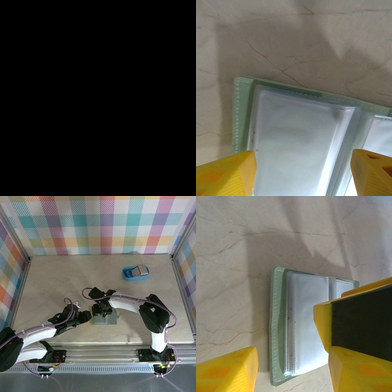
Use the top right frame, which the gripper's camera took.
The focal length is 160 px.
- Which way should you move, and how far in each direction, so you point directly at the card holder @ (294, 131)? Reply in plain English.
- Move 6 millimetres left and 6 millimetres up to align with the card holder @ (294, 131).
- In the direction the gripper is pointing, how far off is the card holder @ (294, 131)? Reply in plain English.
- About 18 millimetres, forward only.
